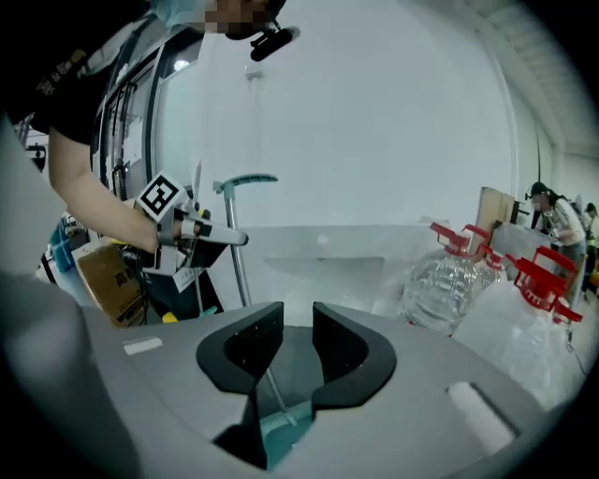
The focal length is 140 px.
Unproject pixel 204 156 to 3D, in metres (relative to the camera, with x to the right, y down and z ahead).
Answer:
(-0.470, -0.384, 0.568)

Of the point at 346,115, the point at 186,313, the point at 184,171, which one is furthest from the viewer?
the point at 184,171

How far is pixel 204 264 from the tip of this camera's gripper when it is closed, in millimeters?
227

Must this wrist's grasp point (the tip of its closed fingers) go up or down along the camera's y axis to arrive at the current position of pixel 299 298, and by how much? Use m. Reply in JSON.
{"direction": "down", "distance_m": 0.227}

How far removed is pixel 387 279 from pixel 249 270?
21.23 inches

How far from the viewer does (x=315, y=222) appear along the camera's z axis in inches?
25.11

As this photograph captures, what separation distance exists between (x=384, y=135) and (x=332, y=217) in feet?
1.421

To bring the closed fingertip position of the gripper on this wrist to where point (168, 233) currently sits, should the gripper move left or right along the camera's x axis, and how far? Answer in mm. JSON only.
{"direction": "left", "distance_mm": 201}

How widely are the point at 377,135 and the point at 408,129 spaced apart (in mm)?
165

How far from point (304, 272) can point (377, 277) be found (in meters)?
0.280

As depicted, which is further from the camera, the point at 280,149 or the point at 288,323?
the point at 288,323

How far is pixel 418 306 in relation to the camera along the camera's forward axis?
13.31 inches

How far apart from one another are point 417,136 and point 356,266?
0.655 meters

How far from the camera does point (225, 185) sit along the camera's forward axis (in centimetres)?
23.4

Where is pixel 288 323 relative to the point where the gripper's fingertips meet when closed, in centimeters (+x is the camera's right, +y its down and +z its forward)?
(-4.8, 38.3, 52.1)

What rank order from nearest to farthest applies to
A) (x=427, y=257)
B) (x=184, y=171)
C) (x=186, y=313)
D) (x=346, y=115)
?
(x=427, y=257)
(x=346, y=115)
(x=186, y=313)
(x=184, y=171)

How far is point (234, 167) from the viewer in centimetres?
59.3

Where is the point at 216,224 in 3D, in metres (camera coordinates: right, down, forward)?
(-0.132, -0.015, 0.206)

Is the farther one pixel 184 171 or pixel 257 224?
pixel 184 171

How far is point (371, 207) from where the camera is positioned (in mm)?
589

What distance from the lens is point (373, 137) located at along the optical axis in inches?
19.20

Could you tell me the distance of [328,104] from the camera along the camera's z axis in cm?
46.2

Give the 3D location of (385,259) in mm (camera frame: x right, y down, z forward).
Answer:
(300, 88, 452)

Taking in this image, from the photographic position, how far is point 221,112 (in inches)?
19.76

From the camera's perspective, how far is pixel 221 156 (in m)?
0.579

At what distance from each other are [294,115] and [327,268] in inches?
25.16
